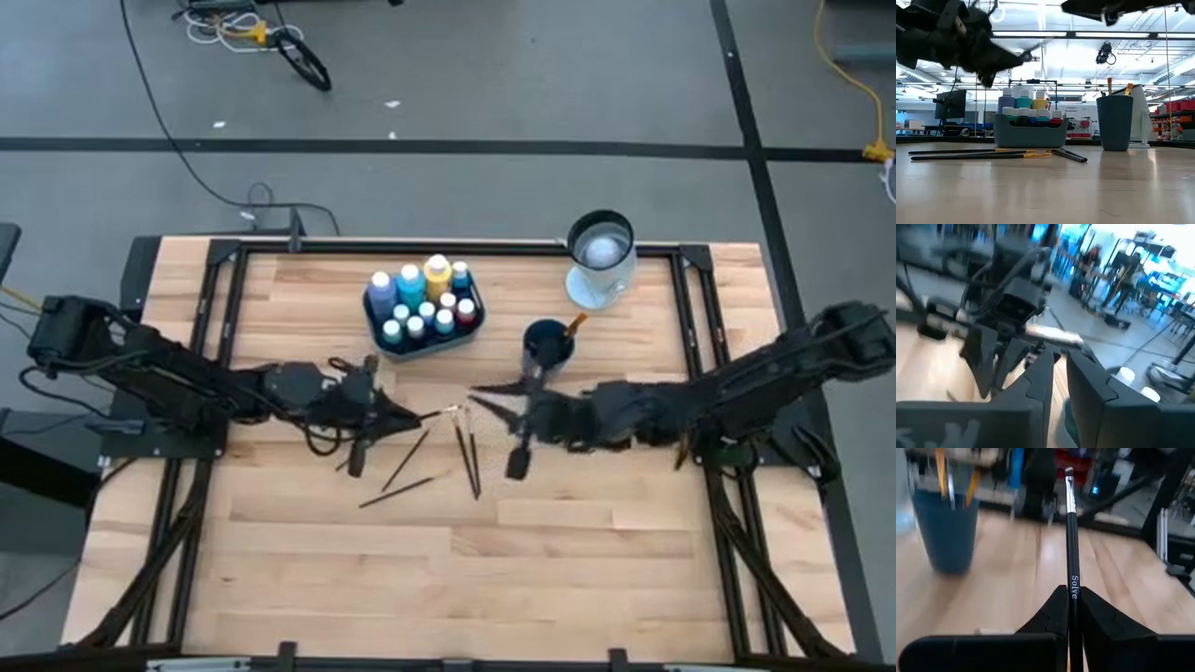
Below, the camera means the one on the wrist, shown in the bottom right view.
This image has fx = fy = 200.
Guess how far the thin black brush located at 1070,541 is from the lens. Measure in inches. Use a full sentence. Measured from the camera, the thin black brush located at 1070,541 is 4 inches away.
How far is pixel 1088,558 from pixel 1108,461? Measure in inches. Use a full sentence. A string stretched from pixel 1088,558 to pixel 1108,461 would measure 149 inches.
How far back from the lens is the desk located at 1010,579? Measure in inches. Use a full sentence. Measured from the camera, the desk located at 1010,579 is 14 inches away.
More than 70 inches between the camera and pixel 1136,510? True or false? True
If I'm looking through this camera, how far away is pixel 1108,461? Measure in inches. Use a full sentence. Along the camera's viewing axis, pixel 1108,461 is 143 inches out.
